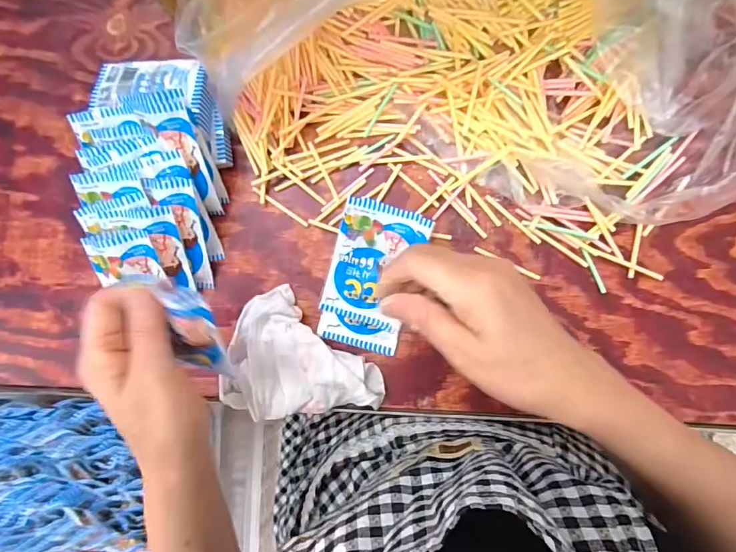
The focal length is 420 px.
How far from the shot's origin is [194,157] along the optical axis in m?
0.365

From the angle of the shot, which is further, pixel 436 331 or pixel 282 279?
pixel 282 279

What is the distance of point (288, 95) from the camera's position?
386 mm

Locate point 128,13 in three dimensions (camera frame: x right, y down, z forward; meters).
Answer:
(-0.244, -0.268, 0.432)

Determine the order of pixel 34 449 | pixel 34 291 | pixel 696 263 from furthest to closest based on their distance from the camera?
pixel 34 449, pixel 34 291, pixel 696 263

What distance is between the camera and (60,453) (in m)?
0.456

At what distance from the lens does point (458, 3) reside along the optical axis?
367mm

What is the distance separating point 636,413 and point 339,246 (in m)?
0.248

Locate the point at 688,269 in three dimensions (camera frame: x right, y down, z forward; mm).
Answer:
(272, -6, 357)

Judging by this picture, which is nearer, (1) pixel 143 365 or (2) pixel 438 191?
(1) pixel 143 365

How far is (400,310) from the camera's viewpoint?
25.2 centimetres

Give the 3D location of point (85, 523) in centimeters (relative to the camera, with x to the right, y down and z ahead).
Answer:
(-30.2, 26.4, 45.5)

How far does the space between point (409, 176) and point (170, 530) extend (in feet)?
1.056

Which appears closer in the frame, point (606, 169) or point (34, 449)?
point (606, 169)

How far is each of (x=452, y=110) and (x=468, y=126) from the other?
0.019 meters

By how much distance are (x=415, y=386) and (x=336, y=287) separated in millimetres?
113

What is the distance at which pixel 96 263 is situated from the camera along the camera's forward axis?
36.4cm

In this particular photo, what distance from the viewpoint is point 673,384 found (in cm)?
34.9

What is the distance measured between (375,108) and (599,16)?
0.193m

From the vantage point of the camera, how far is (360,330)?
0.379 m

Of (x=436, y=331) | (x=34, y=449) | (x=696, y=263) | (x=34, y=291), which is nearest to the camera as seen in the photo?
(x=436, y=331)

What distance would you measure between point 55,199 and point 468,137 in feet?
1.341

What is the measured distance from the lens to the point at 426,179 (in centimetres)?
38.3
